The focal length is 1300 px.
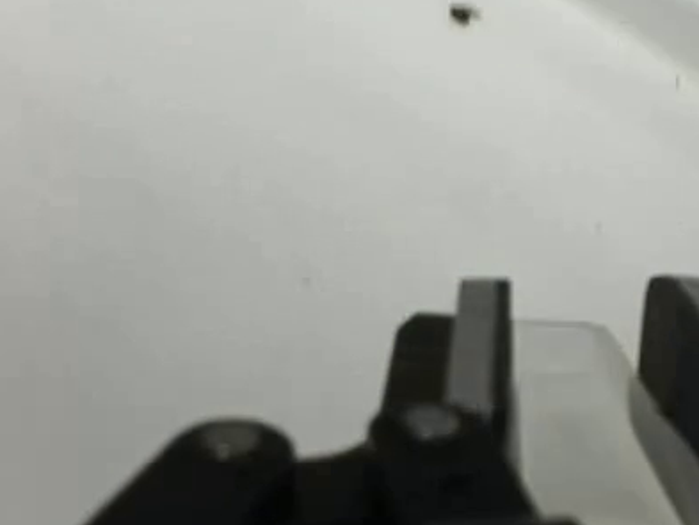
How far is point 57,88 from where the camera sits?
330mm

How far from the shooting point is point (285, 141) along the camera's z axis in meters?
0.34

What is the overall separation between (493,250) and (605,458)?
18.3 centimetres

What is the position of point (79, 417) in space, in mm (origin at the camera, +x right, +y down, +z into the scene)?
(-65, 37, 312)

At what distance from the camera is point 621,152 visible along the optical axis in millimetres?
353

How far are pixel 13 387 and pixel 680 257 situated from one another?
17.5 centimetres

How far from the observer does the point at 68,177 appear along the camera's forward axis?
325 millimetres

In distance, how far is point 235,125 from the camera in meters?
0.34

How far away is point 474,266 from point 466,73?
5.3 centimetres

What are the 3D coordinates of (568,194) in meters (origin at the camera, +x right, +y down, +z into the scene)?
(0.058, -0.018, 0.347)

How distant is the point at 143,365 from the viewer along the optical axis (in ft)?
1.04

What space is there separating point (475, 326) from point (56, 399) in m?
0.18

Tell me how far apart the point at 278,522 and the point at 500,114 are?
0.25m

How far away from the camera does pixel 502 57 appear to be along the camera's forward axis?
35.4cm

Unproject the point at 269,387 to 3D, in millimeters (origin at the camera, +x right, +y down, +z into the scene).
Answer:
(-20, 31, 322)

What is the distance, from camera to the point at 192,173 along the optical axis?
331 millimetres

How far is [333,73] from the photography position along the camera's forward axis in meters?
0.34

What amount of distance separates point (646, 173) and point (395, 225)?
2.82 inches
